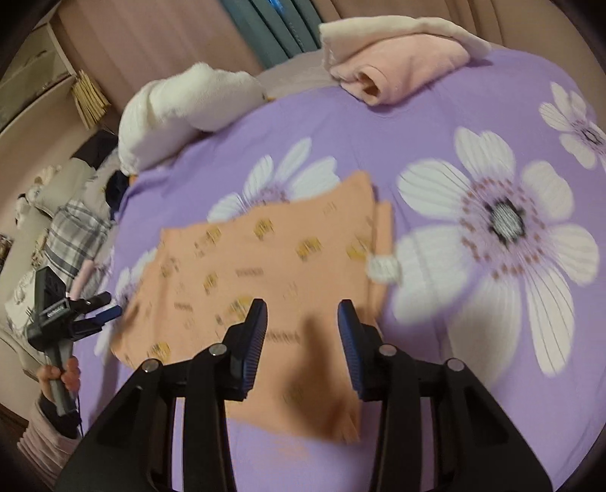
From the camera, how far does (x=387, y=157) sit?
0.785 feet

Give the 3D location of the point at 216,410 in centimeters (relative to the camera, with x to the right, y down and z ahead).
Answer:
(-2.5, 4.6, 5.1)

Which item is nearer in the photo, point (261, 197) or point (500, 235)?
point (500, 235)

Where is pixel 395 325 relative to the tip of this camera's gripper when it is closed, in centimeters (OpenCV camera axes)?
(6.3, 1.8, 1.9)

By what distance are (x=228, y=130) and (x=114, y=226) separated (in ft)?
2.426

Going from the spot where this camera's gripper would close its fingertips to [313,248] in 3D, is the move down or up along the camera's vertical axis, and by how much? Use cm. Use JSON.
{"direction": "up", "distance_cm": 3.6}

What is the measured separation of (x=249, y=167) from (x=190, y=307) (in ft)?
0.818

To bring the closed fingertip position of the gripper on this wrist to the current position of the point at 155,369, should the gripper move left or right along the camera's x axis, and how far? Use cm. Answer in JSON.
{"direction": "left", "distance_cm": 5.5}

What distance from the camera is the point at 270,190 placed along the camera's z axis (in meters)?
0.314

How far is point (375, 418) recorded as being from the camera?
4.56 inches

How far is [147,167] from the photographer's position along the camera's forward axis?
482 millimetres

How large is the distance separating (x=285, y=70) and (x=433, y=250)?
82.5 cm

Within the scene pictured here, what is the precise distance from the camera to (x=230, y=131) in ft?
1.325

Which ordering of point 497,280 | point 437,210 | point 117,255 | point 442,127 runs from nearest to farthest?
point 497,280, point 437,210, point 442,127, point 117,255

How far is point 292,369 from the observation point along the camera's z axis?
155mm

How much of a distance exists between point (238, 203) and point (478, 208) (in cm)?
31.4

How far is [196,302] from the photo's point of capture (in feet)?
0.821

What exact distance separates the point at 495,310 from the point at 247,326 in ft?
0.523

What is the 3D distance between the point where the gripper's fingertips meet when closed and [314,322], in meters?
0.047

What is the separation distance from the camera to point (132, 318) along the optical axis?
0.916 ft

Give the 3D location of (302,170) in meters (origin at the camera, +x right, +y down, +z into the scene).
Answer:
(-0.002, -0.105, 0.300)

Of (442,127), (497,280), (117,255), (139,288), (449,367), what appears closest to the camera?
(449,367)

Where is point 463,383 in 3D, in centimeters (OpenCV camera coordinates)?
(5.2, 4.4, 5.3)

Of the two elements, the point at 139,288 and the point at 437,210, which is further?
the point at 139,288

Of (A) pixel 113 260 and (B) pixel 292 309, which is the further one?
(A) pixel 113 260

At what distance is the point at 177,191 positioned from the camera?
0.468 metres

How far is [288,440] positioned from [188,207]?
0.427 meters
